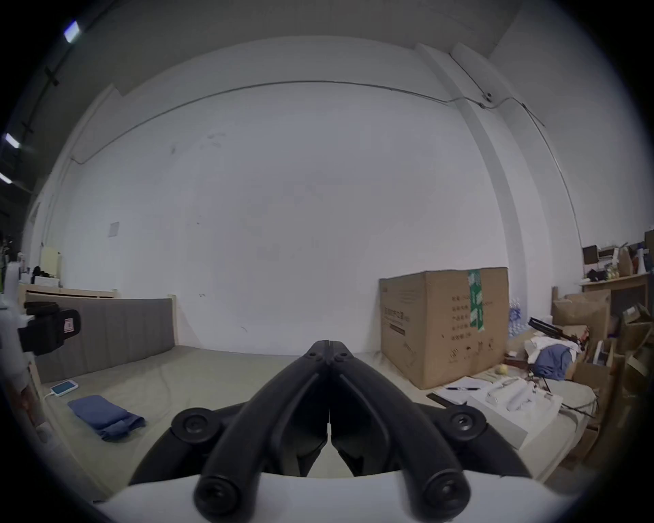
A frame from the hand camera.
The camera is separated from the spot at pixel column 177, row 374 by 64.9 centimetres.
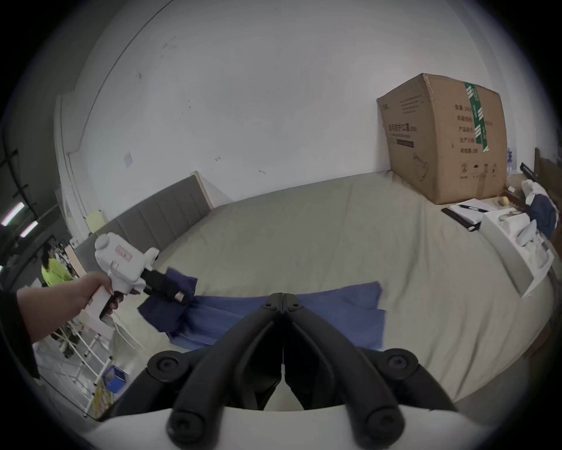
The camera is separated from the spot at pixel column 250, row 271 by 48.5 centimetres.
